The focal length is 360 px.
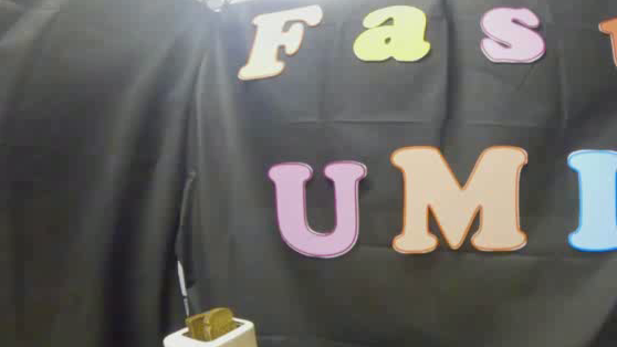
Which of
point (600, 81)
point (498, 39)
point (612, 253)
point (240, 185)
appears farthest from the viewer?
point (240, 185)

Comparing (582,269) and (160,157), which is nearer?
(582,269)

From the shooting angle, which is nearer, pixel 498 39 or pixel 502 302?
pixel 502 302

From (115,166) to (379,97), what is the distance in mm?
846

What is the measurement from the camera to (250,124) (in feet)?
4.002

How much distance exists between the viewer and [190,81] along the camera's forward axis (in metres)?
1.327

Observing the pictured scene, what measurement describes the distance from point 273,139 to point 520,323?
0.948m

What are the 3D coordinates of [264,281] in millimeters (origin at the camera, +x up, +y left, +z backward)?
(-375, 149, -1090)

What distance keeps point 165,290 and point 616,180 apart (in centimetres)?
142.7

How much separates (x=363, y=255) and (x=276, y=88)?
26.91 inches

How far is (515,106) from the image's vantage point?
0.836 metres

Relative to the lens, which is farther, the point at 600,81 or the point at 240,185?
the point at 240,185

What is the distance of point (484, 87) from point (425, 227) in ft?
1.545

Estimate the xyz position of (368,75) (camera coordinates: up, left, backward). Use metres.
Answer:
(0.341, -0.163, -1.052)

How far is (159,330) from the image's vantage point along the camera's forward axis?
1.073 metres

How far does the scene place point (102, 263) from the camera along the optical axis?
3.138 ft

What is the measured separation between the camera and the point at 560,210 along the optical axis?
73.2cm

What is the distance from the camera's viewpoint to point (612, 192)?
0.665 metres

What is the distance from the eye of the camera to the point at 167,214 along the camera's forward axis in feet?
3.947

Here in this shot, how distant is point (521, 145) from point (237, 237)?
90.5 cm

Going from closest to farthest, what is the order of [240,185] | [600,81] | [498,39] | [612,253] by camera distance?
[612,253] → [600,81] → [498,39] → [240,185]

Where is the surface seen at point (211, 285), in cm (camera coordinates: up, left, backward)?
(-42.1, 35.5, -118.1)

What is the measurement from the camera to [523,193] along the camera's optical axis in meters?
0.785
